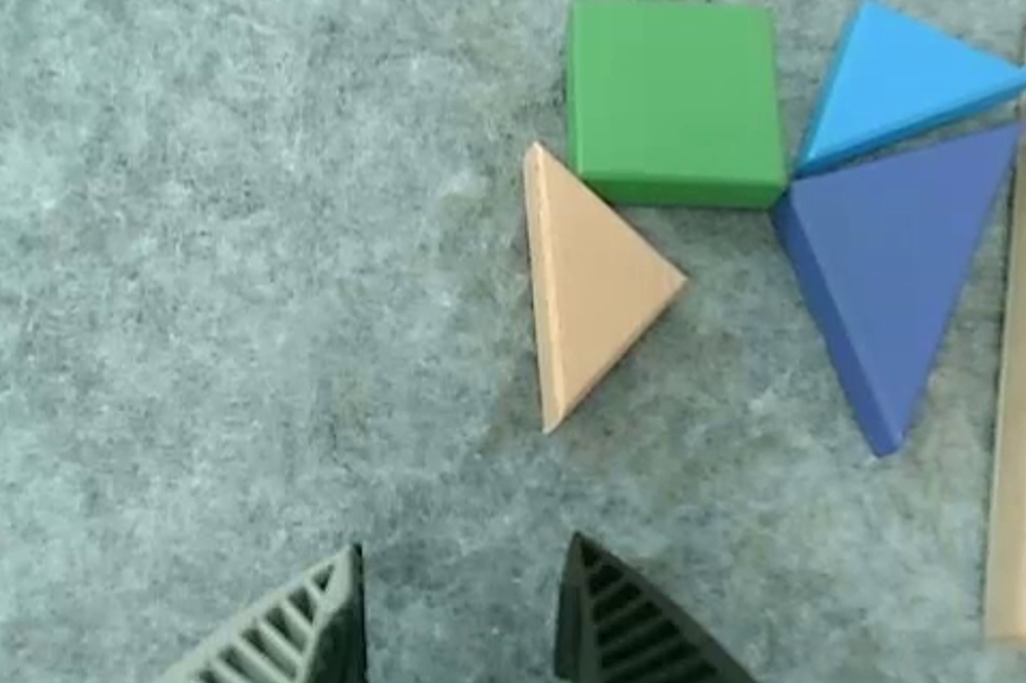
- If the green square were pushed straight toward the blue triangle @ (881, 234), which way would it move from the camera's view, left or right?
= right
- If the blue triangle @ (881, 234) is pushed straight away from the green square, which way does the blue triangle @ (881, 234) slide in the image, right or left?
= right
